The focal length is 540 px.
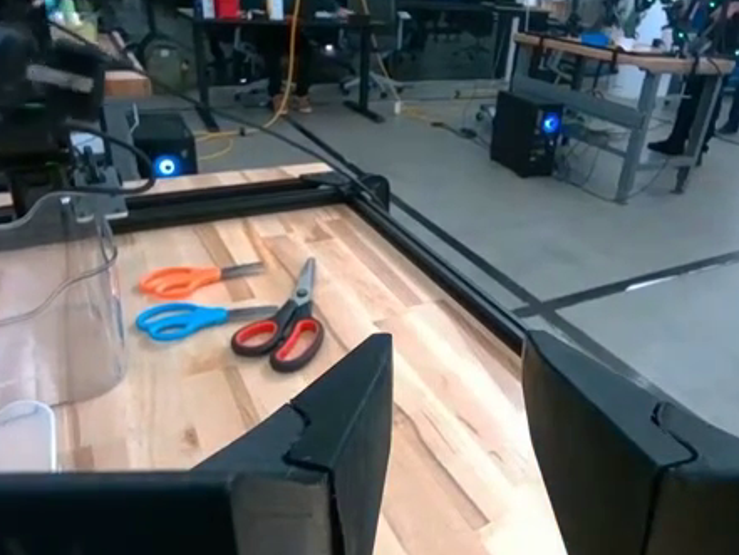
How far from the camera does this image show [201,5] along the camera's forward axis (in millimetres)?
3751

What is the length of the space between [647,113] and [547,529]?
328.5 cm

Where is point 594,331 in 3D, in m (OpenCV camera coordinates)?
(0.867, 0.207, 2.045)

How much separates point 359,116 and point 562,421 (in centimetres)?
491.1

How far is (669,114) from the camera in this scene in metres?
3.42

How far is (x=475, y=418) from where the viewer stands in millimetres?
416

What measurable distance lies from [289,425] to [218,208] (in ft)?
2.27

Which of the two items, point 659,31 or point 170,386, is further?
point 659,31

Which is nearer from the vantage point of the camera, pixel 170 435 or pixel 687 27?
pixel 170 435

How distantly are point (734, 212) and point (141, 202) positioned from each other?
3550mm

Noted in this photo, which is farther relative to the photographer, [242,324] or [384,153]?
[384,153]

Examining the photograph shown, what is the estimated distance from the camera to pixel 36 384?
1.324 feet

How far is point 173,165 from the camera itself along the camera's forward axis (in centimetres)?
242.1

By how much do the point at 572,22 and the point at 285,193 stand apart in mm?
3309

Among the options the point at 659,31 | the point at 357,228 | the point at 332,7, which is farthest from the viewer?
the point at 332,7

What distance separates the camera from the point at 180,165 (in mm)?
2431

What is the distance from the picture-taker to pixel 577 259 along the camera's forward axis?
256.9cm

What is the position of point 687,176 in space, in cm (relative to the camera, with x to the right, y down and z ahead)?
(211.1, -66.7, 343.6)

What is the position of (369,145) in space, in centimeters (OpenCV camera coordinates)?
(0.7, -99.1, 410.5)

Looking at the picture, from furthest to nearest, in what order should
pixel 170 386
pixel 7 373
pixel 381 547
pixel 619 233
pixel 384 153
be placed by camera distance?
pixel 384 153
pixel 619 233
pixel 170 386
pixel 7 373
pixel 381 547

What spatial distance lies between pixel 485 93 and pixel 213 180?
193.73 inches

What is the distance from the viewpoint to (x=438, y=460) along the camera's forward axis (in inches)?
14.99

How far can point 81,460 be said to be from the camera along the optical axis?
14.88 inches
